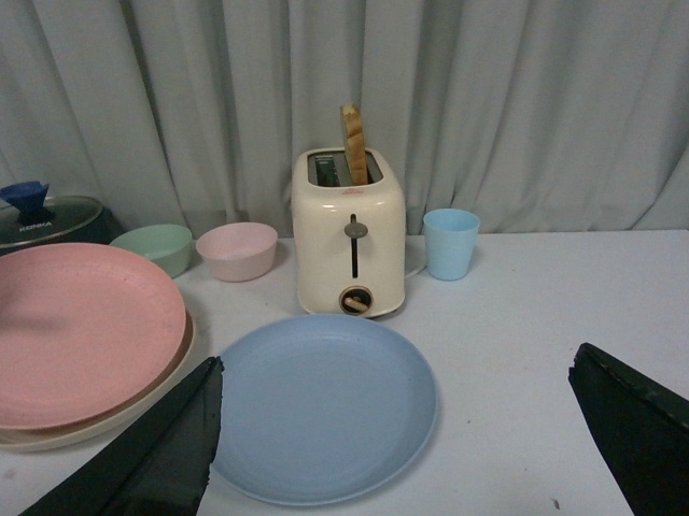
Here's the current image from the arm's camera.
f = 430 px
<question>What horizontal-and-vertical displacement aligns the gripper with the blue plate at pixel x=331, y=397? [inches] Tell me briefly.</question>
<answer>About 1 inch to the left and 10 inches down.</answer>
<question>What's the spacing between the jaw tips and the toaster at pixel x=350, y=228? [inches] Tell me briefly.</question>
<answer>Around 14 inches to the toaster at pixel x=350, y=228.</answer>
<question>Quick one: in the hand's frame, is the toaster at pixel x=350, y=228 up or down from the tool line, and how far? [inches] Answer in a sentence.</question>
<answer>For the arm to point straight at the toaster at pixel x=350, y=228, its up/down shift in the gripper frame is 5 inches down.</answer>
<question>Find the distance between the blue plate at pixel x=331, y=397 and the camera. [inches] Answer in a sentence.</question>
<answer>I'd estimate 17 inches.</answer>
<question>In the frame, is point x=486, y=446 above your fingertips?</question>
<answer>No.</answer>
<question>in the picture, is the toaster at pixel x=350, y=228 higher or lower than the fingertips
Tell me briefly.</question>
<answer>The toaster at pixel x=350, y=228 is higher in the picture.</answer>
